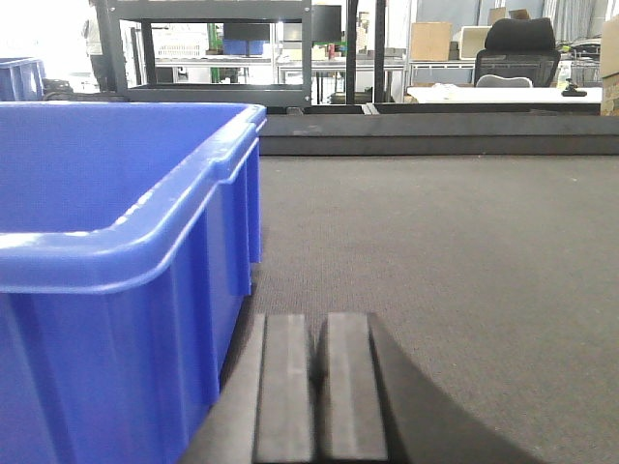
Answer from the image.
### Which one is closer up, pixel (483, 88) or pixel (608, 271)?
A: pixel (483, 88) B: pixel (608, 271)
B: pixel (608, 271)

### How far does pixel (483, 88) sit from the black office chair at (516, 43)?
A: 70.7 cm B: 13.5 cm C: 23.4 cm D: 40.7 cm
D: 40.7 cm

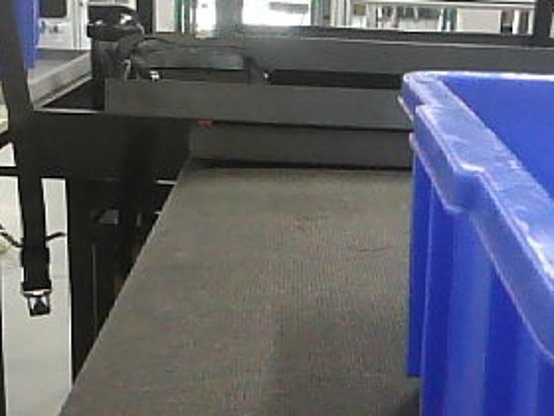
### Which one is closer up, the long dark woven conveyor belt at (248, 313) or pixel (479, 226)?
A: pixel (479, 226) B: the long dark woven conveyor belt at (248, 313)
A: pixel (479, 226)

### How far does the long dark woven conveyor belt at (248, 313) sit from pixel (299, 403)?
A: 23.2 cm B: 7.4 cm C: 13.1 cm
C: 13.1 cm

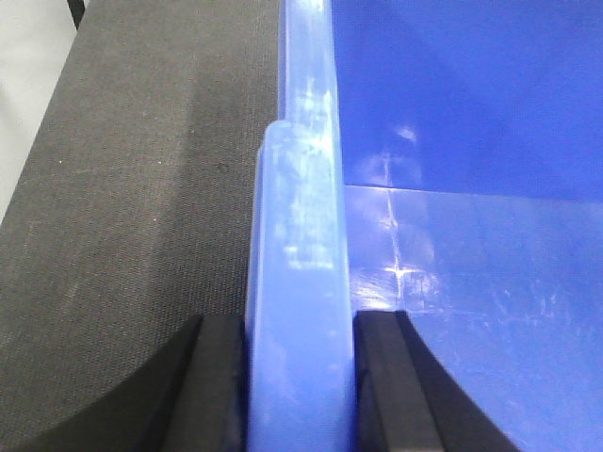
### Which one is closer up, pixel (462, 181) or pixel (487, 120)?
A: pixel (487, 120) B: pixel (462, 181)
A: pixel (487, 120)

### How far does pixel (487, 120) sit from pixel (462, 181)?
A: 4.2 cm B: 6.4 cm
B: 6.4 cm

